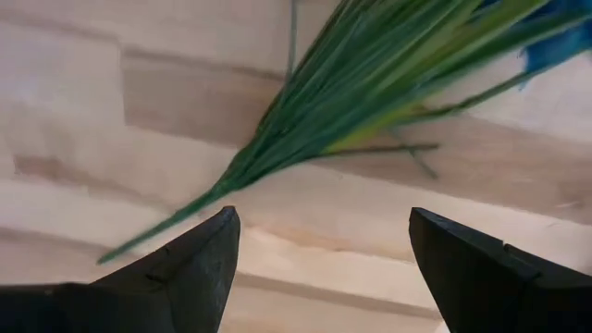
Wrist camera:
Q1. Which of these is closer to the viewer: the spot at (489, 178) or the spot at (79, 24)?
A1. The spot at (79, 24)

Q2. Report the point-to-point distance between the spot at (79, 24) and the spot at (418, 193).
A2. 18.7 centimetres

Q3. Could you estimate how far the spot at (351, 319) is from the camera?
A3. 21.9 centimetres

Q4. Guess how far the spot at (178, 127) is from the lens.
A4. 15.6 centimetres

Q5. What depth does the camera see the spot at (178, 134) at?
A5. 15.7 centimetres

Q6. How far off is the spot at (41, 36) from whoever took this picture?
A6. 13.8 centimetres

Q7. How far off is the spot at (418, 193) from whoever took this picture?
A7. 16.5 centimetres

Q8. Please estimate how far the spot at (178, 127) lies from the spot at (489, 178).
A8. 16.7 centimetres

